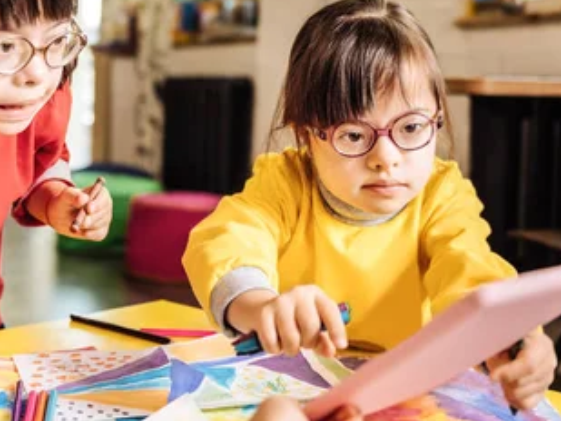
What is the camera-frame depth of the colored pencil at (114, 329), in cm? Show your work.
Edge pixels: (69, 316), (171, 342)
Actual size across the line of sight ~ 11.7 cm
Size in pixels = sqrt((171 - 69)**2 + (342 - 316)**2) = 105 px
Focal length ~ 940 px
Distance = focal length * actual size / size in pixels = 940 * 11.7 / 105 = 104.7 cm
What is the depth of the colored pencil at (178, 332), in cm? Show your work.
Edge pixels: (142, 330), (217, 332)
Actual size across the line of sight ~ 8.2 cm
Size in pixels = sqrt((217 - 142)**2 + (332 - 330)**2) = 75 px
Distance = focal length * actual size / size in pixels = 940 * 8.2 / 75 = 102.8 cm
